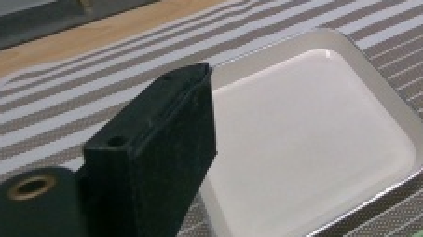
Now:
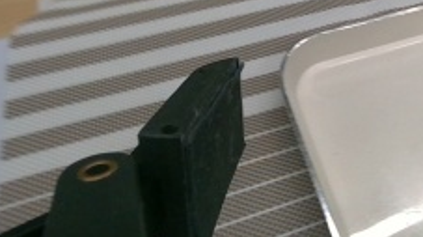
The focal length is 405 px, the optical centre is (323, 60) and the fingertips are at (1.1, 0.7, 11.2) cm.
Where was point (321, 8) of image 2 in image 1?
[207, 56]
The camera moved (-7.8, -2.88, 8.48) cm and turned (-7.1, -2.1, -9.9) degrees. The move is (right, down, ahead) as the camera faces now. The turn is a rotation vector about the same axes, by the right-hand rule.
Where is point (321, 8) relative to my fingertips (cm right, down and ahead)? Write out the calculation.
In image 1: (207, 56)
Lens distortion: small
Without the rotation = (207, 56) rotated by (7.1, 2.1, 9.9) degrees = (228, -13)
Shift in x = 228 − 321 = -93 px
Pixels from centre = 228 − 323 = -95 px
Depth = (focal length × move right − pixels from centre × move ahead) / shift = (405 × (-7.8) − (-95) × 8.48) / (-93) = (-3159 − (-805.6)) / (-93) = -2353.4 / (-93) = 25.3 cm
Right of the camera = (x − centre x) × depth / focal length = (321 − 323) × 25.3 / 405 = -0.1 cm
Down from the camera = (y − centre y) × depth / focal length = (8 − 60) × 25.3 / 405 = -3.2 cm
Offset = (right, down, depth) − fingertips = (-0.1, -3.2, 25.3) − (1.1, 0.7, 11.2) = (-1.2, -3.9, 14.1) cm
Would closing now pinch that exact spot? no
